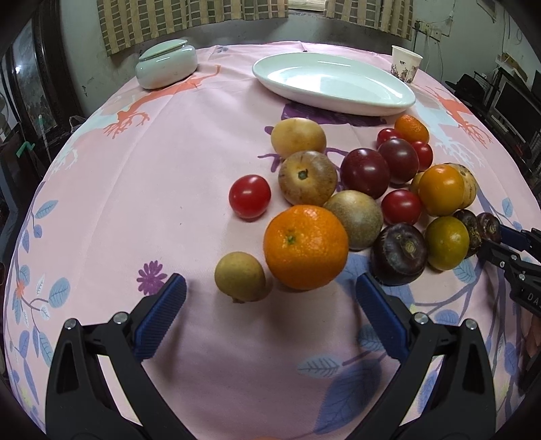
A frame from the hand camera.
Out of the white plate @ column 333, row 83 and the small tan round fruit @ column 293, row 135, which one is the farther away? The white plate is further.
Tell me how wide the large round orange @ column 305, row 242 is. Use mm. I'd estimate 44 mm.
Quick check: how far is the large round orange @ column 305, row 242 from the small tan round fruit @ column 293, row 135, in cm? About 8.6 cm.
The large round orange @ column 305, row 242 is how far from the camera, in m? The large round orange @ column 305, row 242 sits about 0.095 m away.
